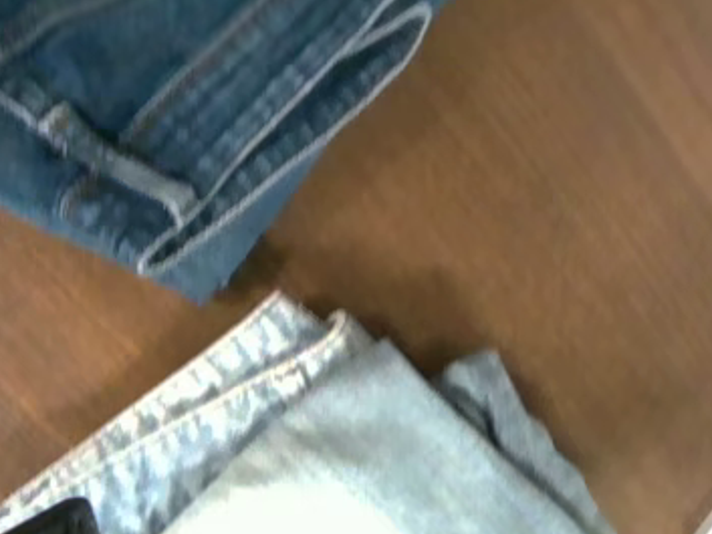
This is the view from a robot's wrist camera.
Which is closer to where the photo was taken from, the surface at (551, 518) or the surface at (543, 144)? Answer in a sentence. Pretty sure it's the surface at (551, 518).
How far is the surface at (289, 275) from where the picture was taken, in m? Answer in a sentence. I'd say 0.323 meters.
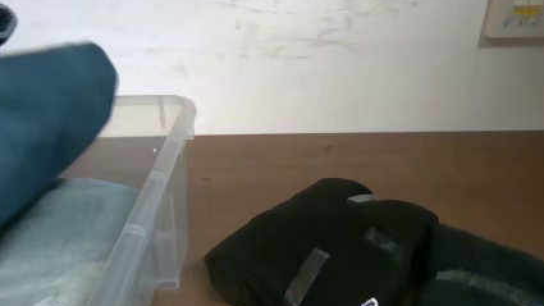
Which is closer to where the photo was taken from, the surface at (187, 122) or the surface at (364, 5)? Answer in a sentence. Pretty sure it's the surface at (187, 122).
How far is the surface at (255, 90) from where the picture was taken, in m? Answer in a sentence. I'd say 0.603 meters.
